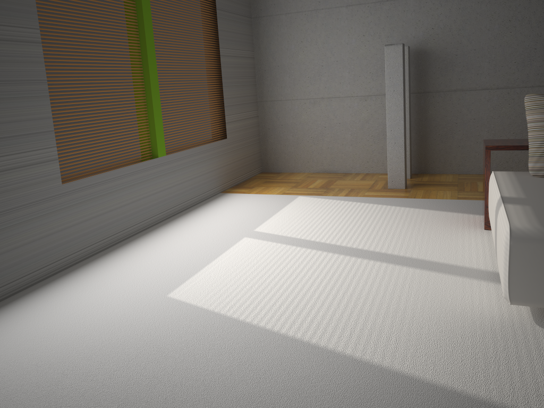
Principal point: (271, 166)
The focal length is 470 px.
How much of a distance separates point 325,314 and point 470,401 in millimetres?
941

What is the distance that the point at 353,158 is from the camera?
6715mm

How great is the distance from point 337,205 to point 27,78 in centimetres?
315

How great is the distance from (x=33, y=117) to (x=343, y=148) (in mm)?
4332

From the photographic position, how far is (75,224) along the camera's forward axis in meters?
3.77

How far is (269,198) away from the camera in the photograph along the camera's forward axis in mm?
5546

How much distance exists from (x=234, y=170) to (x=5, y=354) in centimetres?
410

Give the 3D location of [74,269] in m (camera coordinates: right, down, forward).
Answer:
(-1.55, 0.81, 3.67)

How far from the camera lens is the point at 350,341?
2404mm

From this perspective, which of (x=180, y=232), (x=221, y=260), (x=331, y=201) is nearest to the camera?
(x=221, y=260)

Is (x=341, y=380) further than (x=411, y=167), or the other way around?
(x=411, y=167)

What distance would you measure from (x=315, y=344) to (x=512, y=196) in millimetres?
1600

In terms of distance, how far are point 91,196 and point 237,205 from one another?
1815 millimetres

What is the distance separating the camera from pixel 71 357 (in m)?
2.43

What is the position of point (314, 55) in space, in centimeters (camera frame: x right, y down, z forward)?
(60, -157, 666)

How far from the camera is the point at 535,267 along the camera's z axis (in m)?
2.38

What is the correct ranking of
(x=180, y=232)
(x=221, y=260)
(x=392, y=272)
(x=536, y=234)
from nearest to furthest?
1. (x=536, y=234)
2. (x=392, y=272)
3. (x=221, y=260)
4. (x=180, y=232)

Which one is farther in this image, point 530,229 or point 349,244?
point 349,244

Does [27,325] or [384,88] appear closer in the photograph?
[27,325]

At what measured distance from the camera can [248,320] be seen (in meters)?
2.69

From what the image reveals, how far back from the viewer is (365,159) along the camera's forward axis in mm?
6654

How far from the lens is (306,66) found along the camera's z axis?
673 cm

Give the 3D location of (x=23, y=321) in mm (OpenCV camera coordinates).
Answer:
(-1513, 944, 2856)
